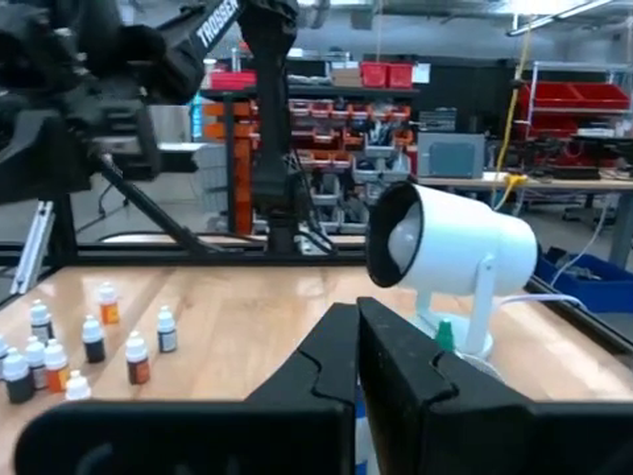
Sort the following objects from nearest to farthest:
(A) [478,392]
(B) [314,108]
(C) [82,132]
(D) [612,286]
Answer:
(A) [478,392] → (C) [82,132] → (B) [314,108] → (D) [612,286]

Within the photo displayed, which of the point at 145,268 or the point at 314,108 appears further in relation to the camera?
the point at 314,108

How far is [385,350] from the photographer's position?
76 millimetres

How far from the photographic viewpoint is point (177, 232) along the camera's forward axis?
0.704 meters

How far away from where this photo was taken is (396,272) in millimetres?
458

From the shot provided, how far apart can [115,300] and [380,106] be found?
1965mm

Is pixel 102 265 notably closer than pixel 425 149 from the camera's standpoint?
Yes

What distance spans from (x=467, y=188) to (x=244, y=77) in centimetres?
140.2

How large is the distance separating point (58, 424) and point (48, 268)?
0.755 m

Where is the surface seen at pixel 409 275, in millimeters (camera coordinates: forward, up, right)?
(398, -35, 87)

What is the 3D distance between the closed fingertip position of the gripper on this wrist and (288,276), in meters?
0.575

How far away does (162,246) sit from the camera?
74.4 cm

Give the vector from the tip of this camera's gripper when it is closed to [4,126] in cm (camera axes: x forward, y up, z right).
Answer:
(19.3, 9.9, -23.3)

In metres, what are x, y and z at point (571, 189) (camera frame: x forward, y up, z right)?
(2.351, 0.265, 1.412)

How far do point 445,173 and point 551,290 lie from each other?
70.61 inches

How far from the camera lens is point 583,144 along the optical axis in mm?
3370

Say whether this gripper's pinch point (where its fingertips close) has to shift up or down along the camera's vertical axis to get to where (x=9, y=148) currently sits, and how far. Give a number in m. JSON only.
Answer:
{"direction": "up", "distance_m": 0.076}

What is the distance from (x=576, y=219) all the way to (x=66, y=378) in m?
4.583

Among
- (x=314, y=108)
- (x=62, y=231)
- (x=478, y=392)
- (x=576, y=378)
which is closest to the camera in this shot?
(x=478, y=392)

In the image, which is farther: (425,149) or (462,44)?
(462,44)

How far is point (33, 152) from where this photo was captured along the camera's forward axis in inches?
11.08

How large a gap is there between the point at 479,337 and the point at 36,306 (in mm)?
472

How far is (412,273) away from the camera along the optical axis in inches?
15.63

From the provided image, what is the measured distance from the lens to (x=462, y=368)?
0.222 ft

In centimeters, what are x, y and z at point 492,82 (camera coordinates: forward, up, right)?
(448.2, 162.9, 185.4)

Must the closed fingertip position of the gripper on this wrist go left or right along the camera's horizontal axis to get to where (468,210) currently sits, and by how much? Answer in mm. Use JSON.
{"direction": "right", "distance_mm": 139}

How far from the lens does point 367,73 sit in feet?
7.275
